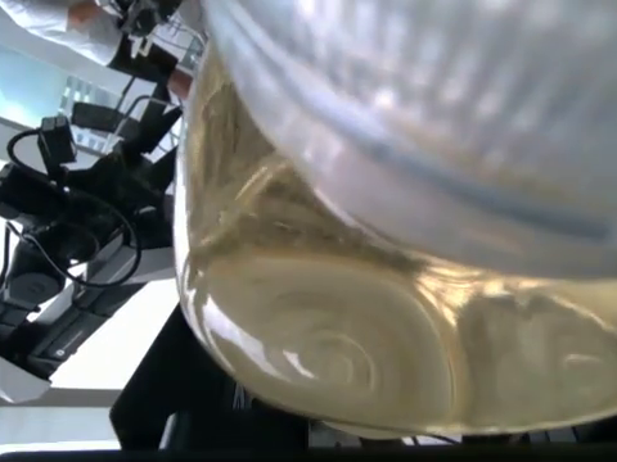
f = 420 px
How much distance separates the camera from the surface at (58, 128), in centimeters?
around 48.3 cm
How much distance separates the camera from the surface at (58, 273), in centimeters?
around 51.1 cm
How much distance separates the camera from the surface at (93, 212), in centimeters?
around 49.4 cm
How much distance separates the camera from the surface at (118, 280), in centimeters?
around 52.5 cm
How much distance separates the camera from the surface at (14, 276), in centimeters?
around 50.3 cm
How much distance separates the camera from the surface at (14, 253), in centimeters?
around 49.4 cm
